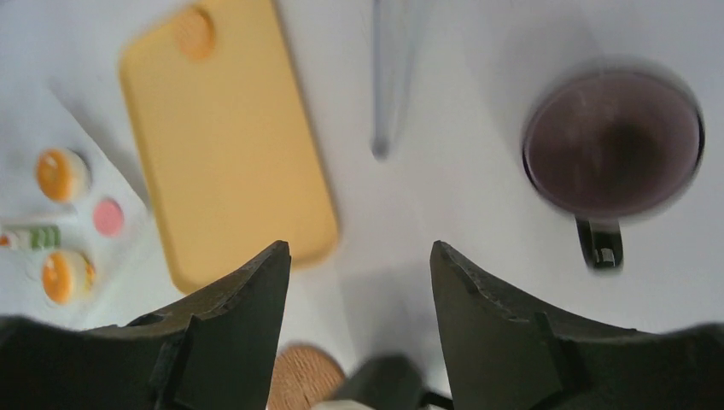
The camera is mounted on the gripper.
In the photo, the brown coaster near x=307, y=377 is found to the left of the gripper.
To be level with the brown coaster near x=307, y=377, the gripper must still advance 1.6 cm.
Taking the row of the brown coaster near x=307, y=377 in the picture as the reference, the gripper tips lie above it.
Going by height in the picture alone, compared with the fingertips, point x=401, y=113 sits higher.
